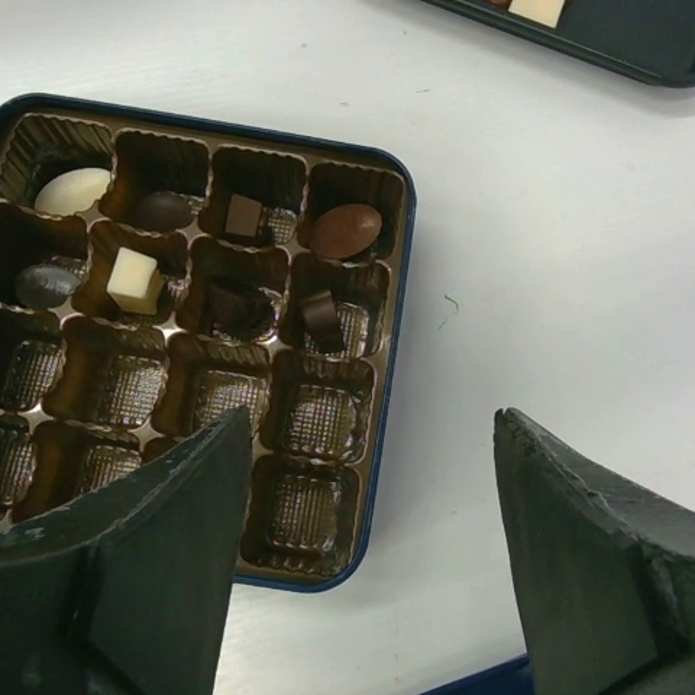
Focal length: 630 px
Taking the gripper as zero, is the brown gridded liner's sideways error toward the camera's left or right? Left.
In a list sorted by decreasing x-coordinate, would an object exactly at the image centre come after or before the brown gridded liner? Before.
